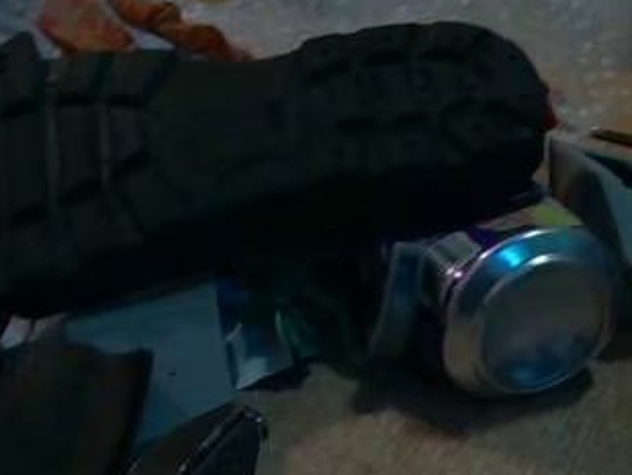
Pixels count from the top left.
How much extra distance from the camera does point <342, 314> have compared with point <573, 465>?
By about 4.2 cm.

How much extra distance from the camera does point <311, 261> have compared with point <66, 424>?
By about 5.5 cm.

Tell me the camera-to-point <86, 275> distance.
Depth: 27.2 cm.

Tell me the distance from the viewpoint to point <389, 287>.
Looks like 26.5 cm.

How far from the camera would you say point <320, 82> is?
That's 30.4 cm.

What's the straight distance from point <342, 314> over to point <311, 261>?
About 2.2 cm, straight-line.

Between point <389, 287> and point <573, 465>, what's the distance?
About 8.0 cm apart.

